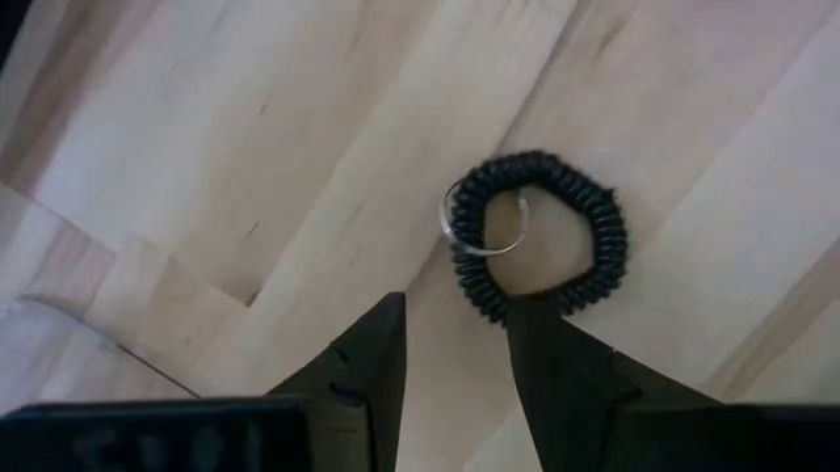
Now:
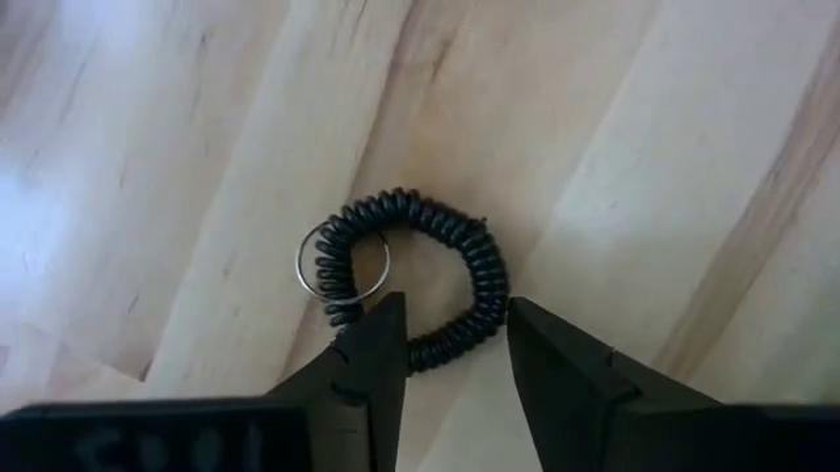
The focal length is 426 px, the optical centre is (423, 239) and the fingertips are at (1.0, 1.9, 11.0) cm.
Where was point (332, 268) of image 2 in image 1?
[467, 219]
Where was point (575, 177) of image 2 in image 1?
[713, 165]
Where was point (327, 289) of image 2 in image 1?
[461, 237]
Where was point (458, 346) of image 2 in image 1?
[571, 304]
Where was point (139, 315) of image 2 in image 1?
[255, 246]
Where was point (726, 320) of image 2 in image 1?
[812, 318]
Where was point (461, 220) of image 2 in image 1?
[596, 188]
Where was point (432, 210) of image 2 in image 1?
[571, 175]
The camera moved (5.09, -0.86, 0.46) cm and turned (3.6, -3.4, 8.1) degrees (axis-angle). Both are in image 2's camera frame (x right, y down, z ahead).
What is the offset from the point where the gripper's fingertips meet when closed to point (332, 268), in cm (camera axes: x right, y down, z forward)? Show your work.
Match in image 1: (467, 219)
Lens distortion: small
Corrected for the turn = (467, 219) rotated by (-3.6, 3.4, -8.1) degrees = (491, 238)
Shift in x = 491 − 332 = 159 px
Pixels from centre = 491 − 423 = 68 px
Depth = (focal length × move right − pixels from centre × move ahead) / shift = (426 × 5.09 − 68 × 0.46) / 159 = (2168.34 − 31.28) / 159 = 2137.06 / 159 = 13.4 cm
Right of the camera = (x − centre x) × depth / focal length = (332 − 423) × 13.4 / 426 = -2.9 cm
Down from the camera = (y − centre y) × depth / focal length = (268 − 239) × 13.4 / 426 = 0.9 cm
Offset = (right, down, depth) − fingertips = (-2.9, 0.9, 13.4) − (1.0, 1.9, 11.0) = (-3.9, -1.0, 2.4) cm
Would the fingertips close on that exact spot? no
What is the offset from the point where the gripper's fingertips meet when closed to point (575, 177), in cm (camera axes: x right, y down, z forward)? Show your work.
Match in image 1: (713, 165)
Lens distortion: small
Corrected for the turn = (713, 165) rotated by (-3.6, 3.4, -8.1) degrees = (736, 147)
Shift in x = 736 − 575 = 161 px
Pixels from centre = 736 − 423 = 313 px
Depth = (focal length × move right − pixels from centre × move ahead) / shift = (426 × 5.09 − 313 × 0.46) / 161 = (2168.34 − 143.98) / 161 = 2024.36 / 161 = 12.6 cm
Right of the camera = (x − centre x) × depth / focal length = (575 − 423) × 12.6 / 426 = 4.5 cm
Down from the camera = (y − centre y) × depth / focal length = (177 − 239) × 12.6 / 426 = -1.8 cm
Offset = (right, down, depth) − fingertips = (4.5, -1.8, 12.6) − (1.0, 1.9, 11.0) = (3.5, -3.7, 1.6) cm
Would the fingertips close on that exact spot? no
